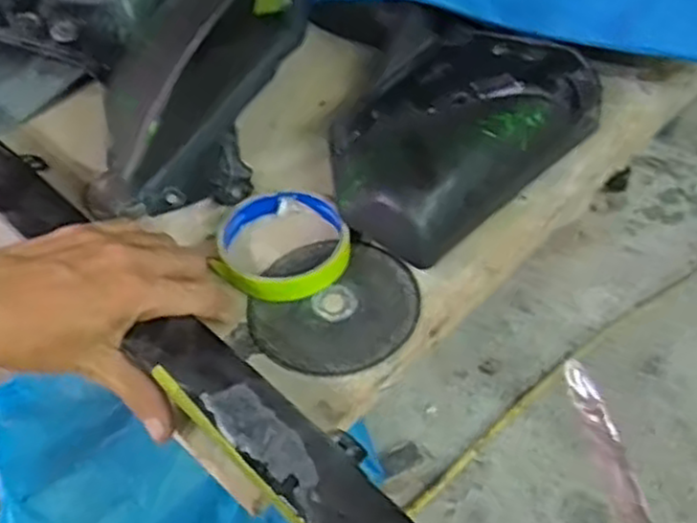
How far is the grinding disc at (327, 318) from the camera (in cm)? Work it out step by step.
Edges: (262, 352), (411, 273)
Physical size ≈ 10.5 cm
Apparent size = √((411 - 262)² + (352 - 273)²) = 169 px
Focal length ≈ 750 px
Depth = focal length · physical size / apparent size = 750 · 10.5 / 169 = 46.6 cm
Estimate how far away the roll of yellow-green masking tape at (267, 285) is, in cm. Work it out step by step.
Edges: (209, 260), (349, 260)
Physical size ≈ 9.2 cm
Apparent size = 349 - 209 = 140 px
Depth = focal length · physical size / apparent size = 750 · 9.2 / 140 = 49.3 cm
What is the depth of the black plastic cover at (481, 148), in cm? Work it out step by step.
Edges: (353, 229), (570, 49)
Physical size ≈ 20.1 cm
Apparent size = √((570 - 353)² + (229 - 49)²) = 282 px
Depth = focal length · physical size / apparent size = 750 · 20.1 / 282 = 53.5 cm
